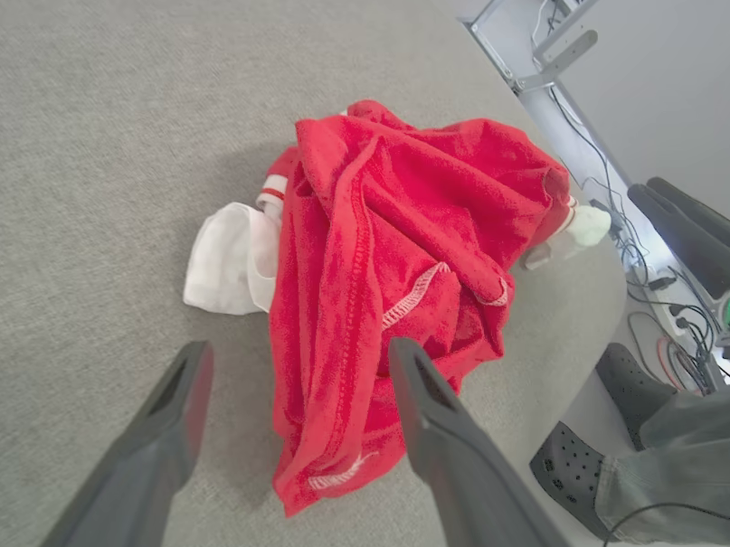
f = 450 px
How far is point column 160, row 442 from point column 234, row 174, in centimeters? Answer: 22.3
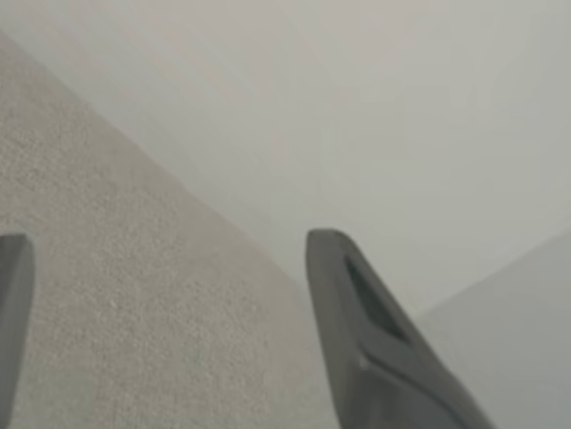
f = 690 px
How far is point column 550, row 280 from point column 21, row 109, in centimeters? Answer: 71.0
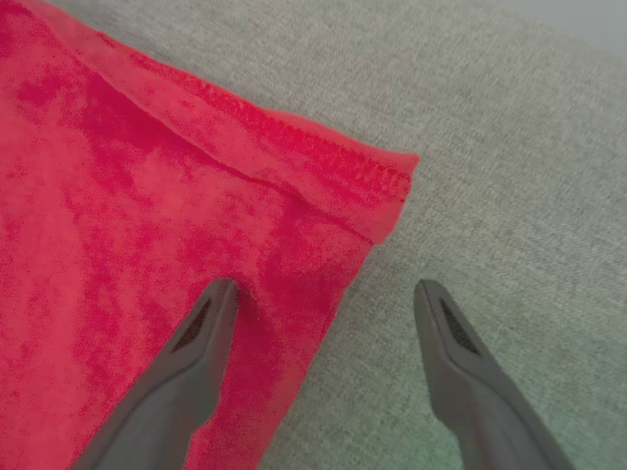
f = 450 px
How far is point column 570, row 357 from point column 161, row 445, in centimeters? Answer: 10.0
